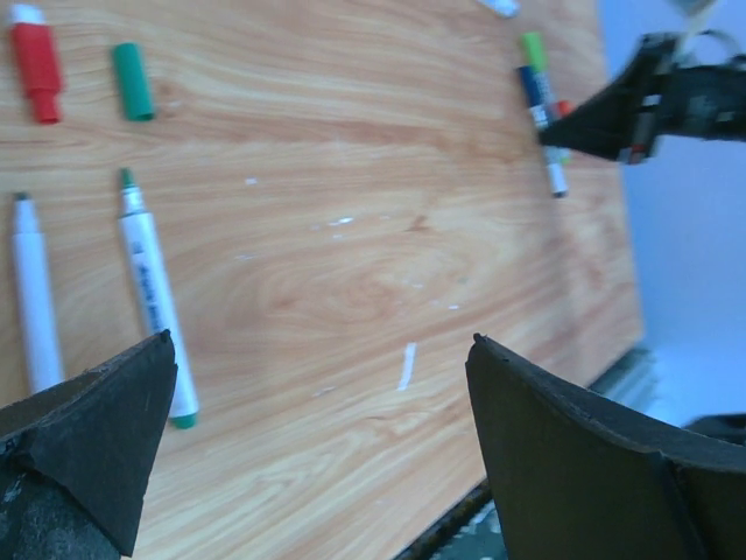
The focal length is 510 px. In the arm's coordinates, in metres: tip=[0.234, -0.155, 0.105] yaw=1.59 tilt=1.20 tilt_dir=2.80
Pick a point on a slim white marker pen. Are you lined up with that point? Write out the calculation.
Slim white marker pen: pixel (157, 309)
Spot straight below the gripper: (169, 350)
Offset right in the picture ≈ -0.012 m
Offset up in the picture ≈ 0.016 m
Picture right, in the arm's axes = (cos(yaw), sin(yaw)) = (cos(1.59), sin(1.59)) = (-0.019, 1.000)
Picture up, in the arm's axes = (-sin(yaw), cos(yaw)) = (-1.000, -0.019)
Move = offset right × picture right + offset up × picture up = -0.012 × (-0.019, 1.000) + 0.016 × (-1.000, -0.019) = (-0.016, -0.012) m
Target = tip + move = (0.234, -0.155) + (-0.016, -0.012) = (0.218, -0.167) m
Distance to move = √((-0.016)² + (-0.012)²) = 0.02000 m
Lined up (within 0.02 m)? 0.02000 ≥ 0.02, so no
